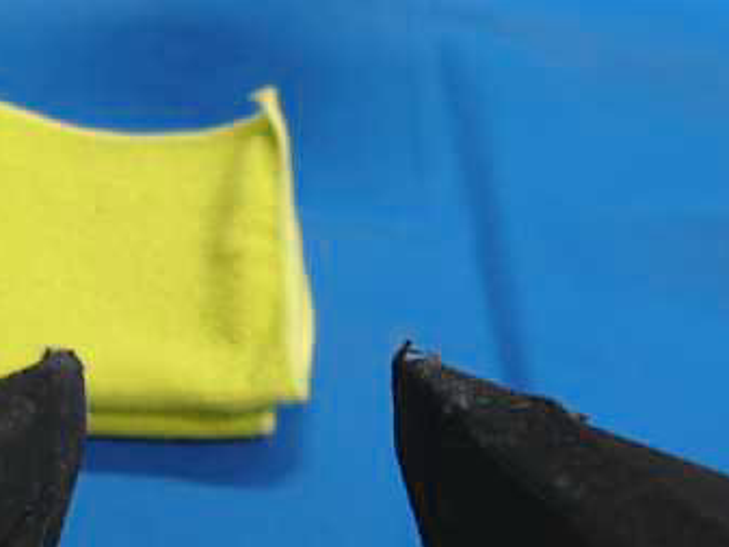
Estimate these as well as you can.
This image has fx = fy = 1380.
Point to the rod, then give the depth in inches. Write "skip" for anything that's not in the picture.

skip

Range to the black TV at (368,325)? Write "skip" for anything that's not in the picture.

skip

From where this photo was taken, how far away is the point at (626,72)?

24.9 inches

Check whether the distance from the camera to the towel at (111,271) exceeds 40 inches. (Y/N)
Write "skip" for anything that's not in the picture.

N

